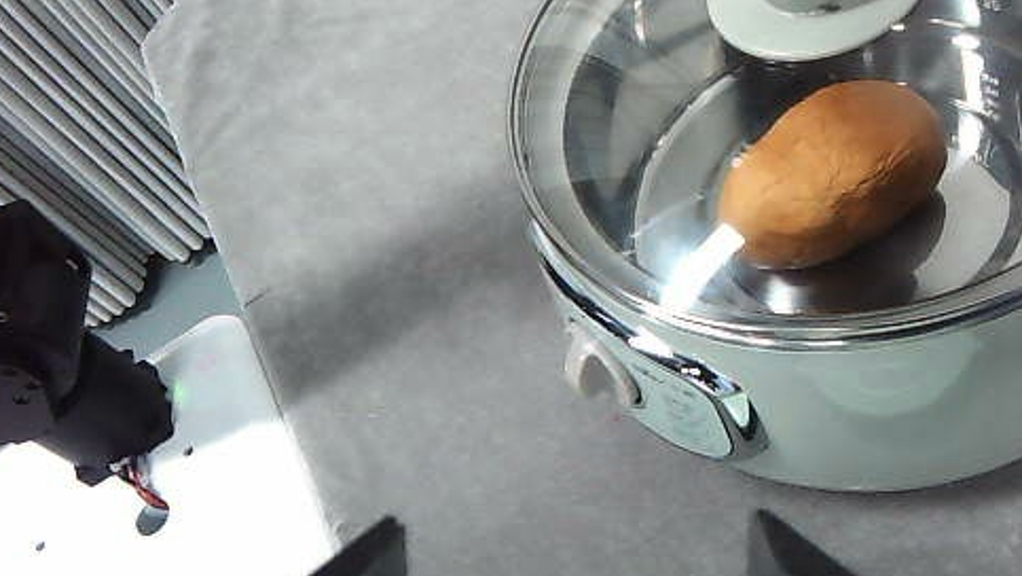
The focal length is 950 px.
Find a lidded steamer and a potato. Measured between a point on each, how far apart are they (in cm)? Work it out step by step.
Lidded steamer: at (872, 236), depth ≈ 38.2 cm
Potato: at (834, 172), depth ≈ 35.4 cm
Offset in the image plane ≈ 3.1 cm
Depth offset = 38.2 - 35.4 = 2.8 cm
Distance = sqrt(offset in the image plane^2 + depth offset^2) = sqrt(3.1^2 + 2.8^2) = 4.2 cm
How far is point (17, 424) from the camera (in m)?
0.47
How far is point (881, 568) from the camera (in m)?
0.37
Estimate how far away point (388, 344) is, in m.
0.51
